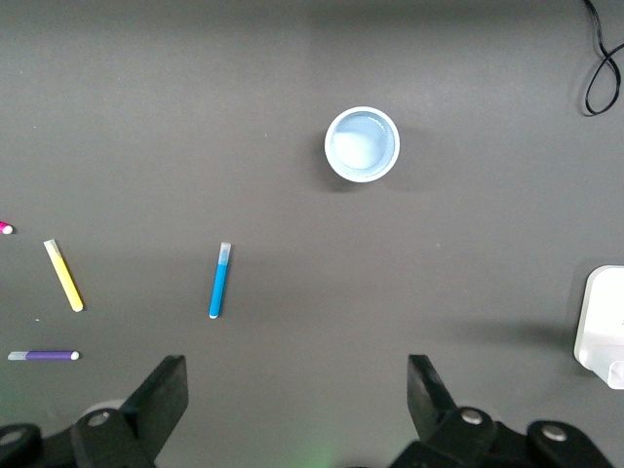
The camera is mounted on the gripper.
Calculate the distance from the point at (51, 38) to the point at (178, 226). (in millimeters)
About 341 mm

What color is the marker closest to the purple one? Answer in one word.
Yellow

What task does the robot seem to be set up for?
It seems to be set up to pick up the scattered markers, perhaps to put them in the cup.

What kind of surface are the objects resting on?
They are resting on a plain, flat gray surface.

